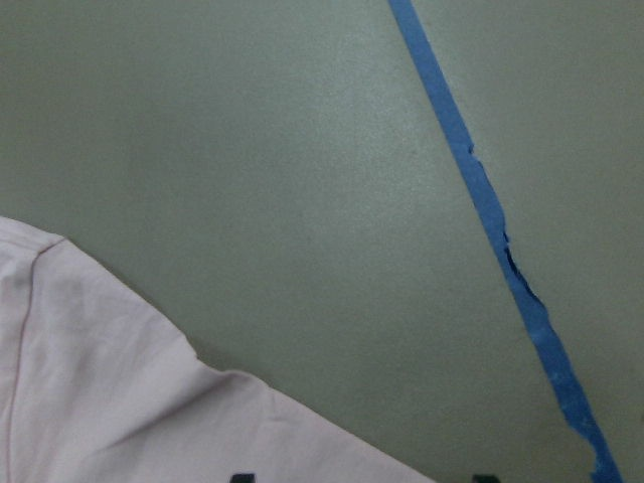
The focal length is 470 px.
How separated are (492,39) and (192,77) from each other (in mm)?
145

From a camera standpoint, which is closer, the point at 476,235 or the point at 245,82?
the point at 476,235

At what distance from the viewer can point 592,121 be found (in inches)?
7.83

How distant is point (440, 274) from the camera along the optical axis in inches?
7.49

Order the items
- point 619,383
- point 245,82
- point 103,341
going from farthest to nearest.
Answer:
point 245,82 → point 103,341 → point 619,383

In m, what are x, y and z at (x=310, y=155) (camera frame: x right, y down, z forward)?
(-0.006, -0.039, 0.212)

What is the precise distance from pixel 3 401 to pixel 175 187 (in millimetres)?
117

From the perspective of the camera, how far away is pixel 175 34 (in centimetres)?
24.0

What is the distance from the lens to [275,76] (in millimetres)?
226

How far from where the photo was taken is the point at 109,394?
193 mm

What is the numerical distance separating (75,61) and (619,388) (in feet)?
0.95

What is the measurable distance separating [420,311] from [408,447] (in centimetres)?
5.1

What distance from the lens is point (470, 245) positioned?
0.629 ft

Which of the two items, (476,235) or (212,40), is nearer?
(476,235)

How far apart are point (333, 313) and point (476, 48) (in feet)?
0.45

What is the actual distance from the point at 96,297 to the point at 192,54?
0.418ft

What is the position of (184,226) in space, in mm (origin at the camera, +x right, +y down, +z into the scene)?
(-63, -6, 211)

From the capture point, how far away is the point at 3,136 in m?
0.24

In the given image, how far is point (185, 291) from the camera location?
0.20 meters

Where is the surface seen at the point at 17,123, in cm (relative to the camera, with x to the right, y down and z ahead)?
(-15.7, -6.0, 23.8)

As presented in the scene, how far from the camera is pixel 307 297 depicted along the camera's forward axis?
0.640 feet

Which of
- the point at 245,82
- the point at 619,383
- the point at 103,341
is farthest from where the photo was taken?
the point at 245,82

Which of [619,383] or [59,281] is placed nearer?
[619,383]
